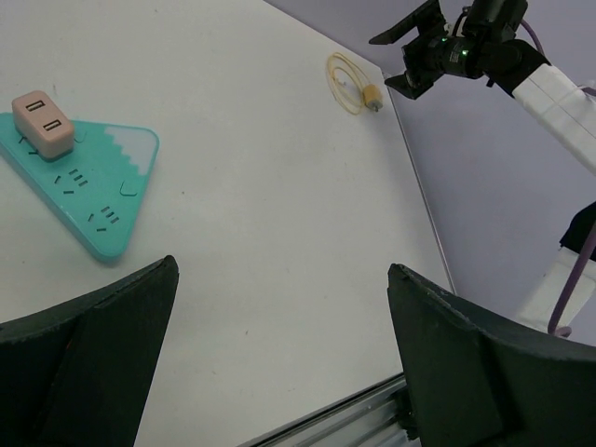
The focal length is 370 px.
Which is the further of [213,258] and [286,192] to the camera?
[286,192]

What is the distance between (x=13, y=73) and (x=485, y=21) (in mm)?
579

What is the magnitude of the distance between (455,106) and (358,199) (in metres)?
0.42

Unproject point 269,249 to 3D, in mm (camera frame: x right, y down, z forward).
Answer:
(-36, 31, 489)

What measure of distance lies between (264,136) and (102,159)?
26.4 cm

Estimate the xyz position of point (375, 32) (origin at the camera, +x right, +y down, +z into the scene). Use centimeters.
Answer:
(17.9, -43.8, 81.8)

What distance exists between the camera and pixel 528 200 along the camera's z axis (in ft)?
2.50

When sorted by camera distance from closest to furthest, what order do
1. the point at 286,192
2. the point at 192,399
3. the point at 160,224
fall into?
the point at 192,399, the point at 160,224, the point at 286,192

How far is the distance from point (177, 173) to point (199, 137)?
0.07m

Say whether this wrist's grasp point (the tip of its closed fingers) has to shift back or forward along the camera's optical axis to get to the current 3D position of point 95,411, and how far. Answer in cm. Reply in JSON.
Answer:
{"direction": "back", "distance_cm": 5.9}

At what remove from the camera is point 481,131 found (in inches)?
32.72

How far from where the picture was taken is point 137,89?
1.418 ft

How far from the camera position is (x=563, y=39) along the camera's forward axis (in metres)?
0.72

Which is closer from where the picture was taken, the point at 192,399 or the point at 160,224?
the point at 192,399

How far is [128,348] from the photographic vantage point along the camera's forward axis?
4.20 inches

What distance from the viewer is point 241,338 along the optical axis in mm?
418

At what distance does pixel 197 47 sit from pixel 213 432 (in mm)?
493

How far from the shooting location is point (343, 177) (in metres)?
0.66

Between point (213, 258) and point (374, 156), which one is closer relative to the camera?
point (213, 258)

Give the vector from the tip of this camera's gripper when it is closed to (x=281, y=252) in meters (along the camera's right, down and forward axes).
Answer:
(-0.014, 0.019, 0.353)

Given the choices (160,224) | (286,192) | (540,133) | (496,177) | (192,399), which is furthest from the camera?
(496,177)

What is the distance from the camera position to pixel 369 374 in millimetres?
540

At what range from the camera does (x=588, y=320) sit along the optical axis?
68.5 cm

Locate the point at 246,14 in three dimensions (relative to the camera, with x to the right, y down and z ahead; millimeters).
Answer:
(-87, -366, 625)

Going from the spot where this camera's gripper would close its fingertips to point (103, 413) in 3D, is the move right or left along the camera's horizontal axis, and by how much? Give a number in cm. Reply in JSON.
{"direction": "left", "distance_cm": 4.4}

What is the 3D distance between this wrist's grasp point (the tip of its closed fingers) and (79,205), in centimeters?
25.3

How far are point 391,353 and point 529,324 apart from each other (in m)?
0.20
